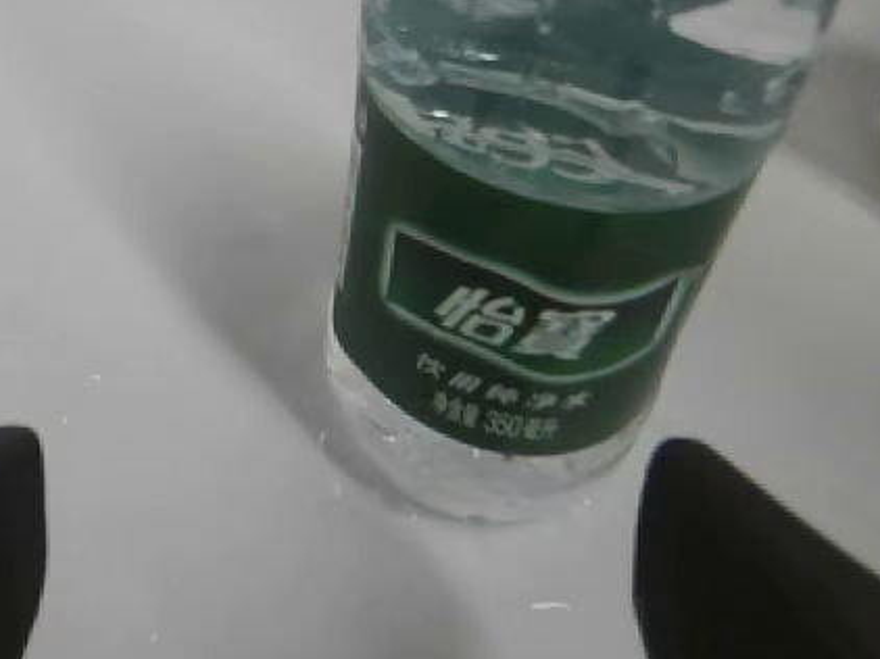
Operator: Alignment to the bottle at pixel (507, 245), two components please: lateral and vertical. Use cm.
Robot: right by 2; up by 3
Operator: Compute the distance between the fingertips and the green label at pixel (516, 318). Use cm. Number only.
Robot: 3
Operator: Along the direction of approach, how far does the bottle at pixel (507, 245) lie ahead of the tips? Use cm. Number only.
Robot: 1
